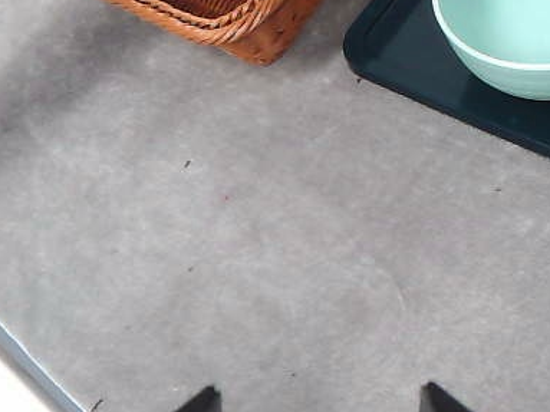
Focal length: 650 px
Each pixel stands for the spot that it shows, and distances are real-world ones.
### Please determine how far apart the spot at pixel (443, 259) and the spot at pixel (391, 223) are.
Roughly 0.036 m

### Please report the distance between the lens and the spot at pixel (391, 223).
Roughly 0.349 m

### From the camera's viewpoint, is the spot at pixel (287, 191) closer in than the spot at pixel (443, 259)? True or false?
False

### From the camera, how far is the spot at pixel (520, 174)?
Roughly 0.334 m

